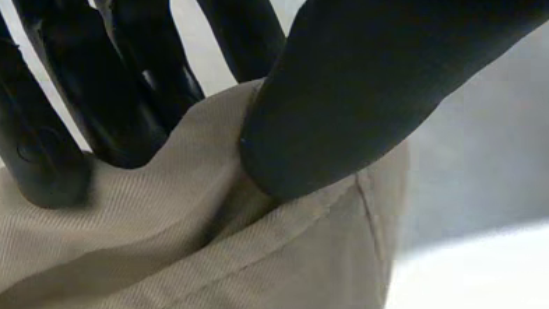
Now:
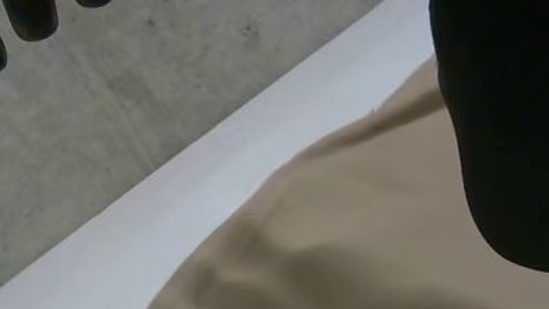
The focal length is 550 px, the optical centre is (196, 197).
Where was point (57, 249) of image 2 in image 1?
out of view
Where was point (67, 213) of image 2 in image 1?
out of view
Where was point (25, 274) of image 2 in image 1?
out of view
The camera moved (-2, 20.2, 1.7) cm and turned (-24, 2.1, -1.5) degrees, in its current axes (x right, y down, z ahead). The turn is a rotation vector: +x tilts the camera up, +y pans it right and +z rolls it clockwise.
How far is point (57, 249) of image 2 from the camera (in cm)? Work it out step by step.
Same point in image 1: out of view, so can't triangulate
Estimated depth ≈ 63.4 cm
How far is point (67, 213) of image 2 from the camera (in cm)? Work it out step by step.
Same point in image 1: out of view, so can't triangulate
Estimated depth ≈ 66.0 cm
